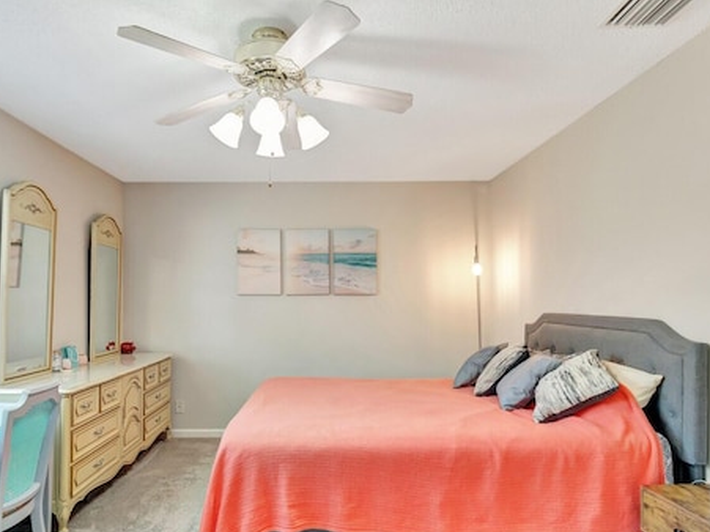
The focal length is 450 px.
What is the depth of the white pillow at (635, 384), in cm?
216.2
